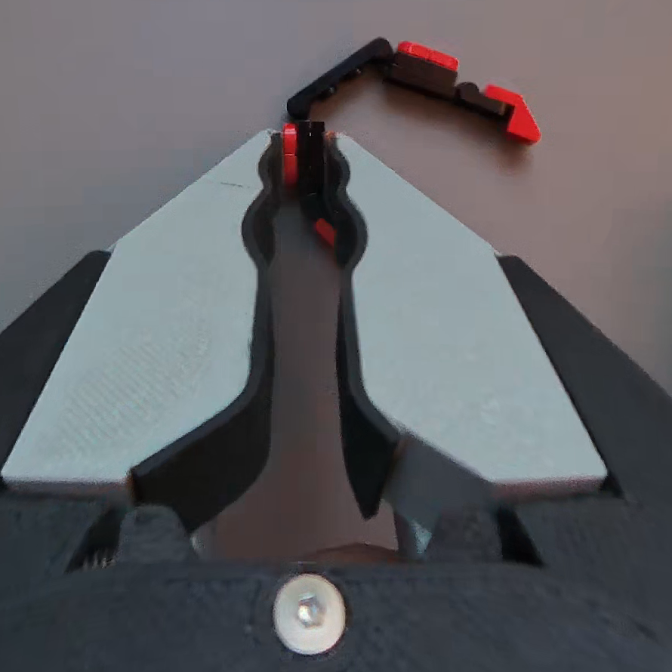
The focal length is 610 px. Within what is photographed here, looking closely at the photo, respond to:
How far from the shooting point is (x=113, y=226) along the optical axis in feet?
0.485

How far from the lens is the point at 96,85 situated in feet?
0.458

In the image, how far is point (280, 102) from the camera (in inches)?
5.68

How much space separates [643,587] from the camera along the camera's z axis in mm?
64

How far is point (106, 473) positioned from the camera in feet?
0.224

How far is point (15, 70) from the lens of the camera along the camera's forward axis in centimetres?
13.7

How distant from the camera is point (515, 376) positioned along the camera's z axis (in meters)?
0.080

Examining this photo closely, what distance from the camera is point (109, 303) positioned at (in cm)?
8.5
